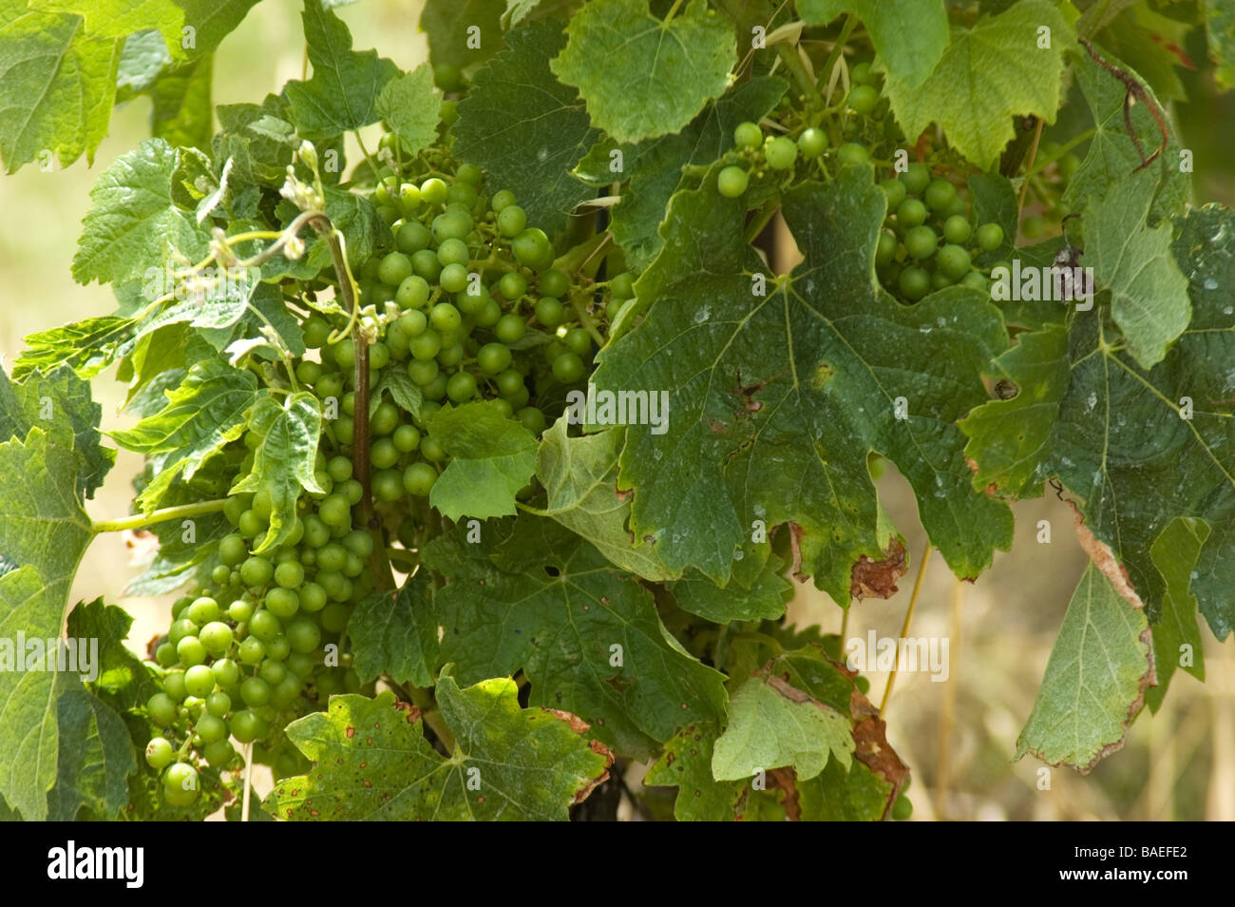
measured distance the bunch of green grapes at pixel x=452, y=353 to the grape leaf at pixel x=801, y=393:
4.8 in
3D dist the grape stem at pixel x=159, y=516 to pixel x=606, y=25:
9.1 in
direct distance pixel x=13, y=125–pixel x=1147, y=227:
16.3 in
